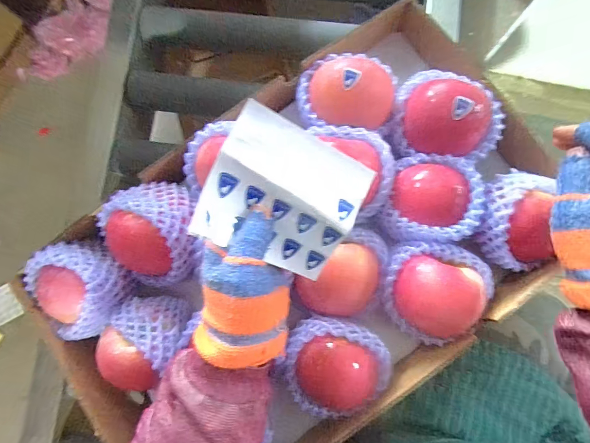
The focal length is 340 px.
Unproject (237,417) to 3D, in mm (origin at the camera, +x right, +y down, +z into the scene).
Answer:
(-40, 136, 237)

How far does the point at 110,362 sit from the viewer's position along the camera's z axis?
31.5 cm

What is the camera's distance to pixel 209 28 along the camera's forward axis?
57.0cm

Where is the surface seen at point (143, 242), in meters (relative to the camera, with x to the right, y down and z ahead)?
(-0.139, 0.019, 0.315)

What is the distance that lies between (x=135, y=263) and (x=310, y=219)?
0.193 metres

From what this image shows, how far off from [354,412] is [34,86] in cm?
126.6

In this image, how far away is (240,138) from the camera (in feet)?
0.737

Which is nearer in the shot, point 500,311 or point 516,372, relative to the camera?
point 500,311

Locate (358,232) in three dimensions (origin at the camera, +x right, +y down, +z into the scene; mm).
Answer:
(60, 10, 321)

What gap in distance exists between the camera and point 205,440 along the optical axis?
9.22 inches

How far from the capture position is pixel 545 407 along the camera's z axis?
370mm

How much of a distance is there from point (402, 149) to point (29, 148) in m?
1.295

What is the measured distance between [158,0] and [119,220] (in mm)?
449

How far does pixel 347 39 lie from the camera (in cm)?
35.5

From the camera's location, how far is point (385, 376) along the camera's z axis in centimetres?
31.9

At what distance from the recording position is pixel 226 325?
219mm

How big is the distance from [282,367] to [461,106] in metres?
0.287

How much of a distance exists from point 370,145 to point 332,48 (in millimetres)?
120

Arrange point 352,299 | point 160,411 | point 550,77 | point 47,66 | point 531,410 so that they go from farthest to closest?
point 47,66
point 550,77
point 531,410
point 352,299
point 160,411

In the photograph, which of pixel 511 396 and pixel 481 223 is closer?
pixel 481 223

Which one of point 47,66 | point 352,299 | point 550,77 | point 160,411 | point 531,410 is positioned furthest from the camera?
point 47,66

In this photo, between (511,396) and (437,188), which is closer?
(437,188)

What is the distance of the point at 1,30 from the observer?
34.84 inches
